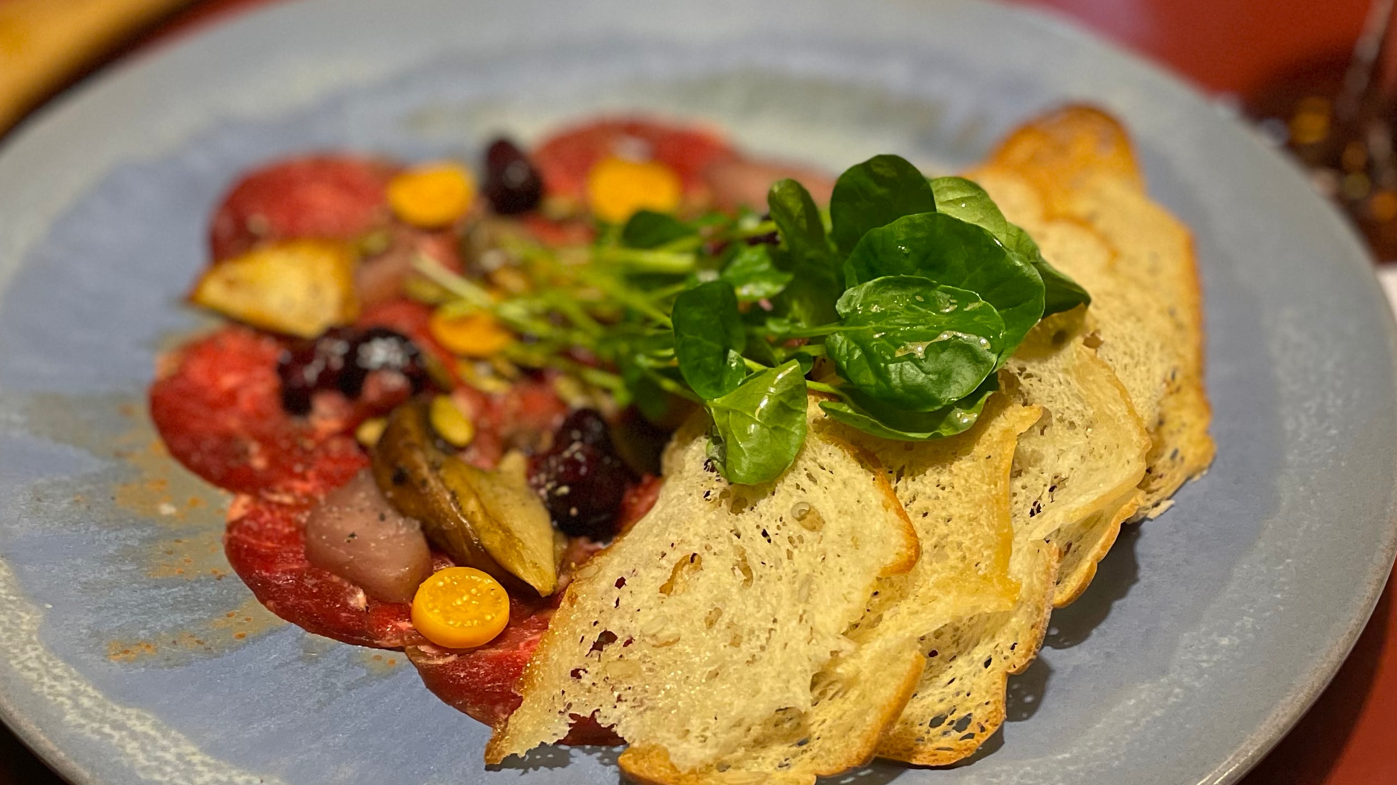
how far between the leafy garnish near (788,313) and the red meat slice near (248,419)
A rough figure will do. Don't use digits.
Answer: one hundred eight millimetres
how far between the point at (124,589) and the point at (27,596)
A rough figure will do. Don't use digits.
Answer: sixteen millimetres
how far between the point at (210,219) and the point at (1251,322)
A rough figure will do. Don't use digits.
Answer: two hundred twelve millimetres
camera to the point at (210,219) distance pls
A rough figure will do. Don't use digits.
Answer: four hundred forty-four millimetres
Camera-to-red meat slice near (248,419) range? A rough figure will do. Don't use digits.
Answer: three hundred ninety-eight millimetres
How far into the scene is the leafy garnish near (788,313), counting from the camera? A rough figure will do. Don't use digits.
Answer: three hundred fifty-seven millimetres
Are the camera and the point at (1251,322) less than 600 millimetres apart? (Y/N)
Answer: Y
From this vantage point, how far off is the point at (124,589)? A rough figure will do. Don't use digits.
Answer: three hundred fifty-three millimetres
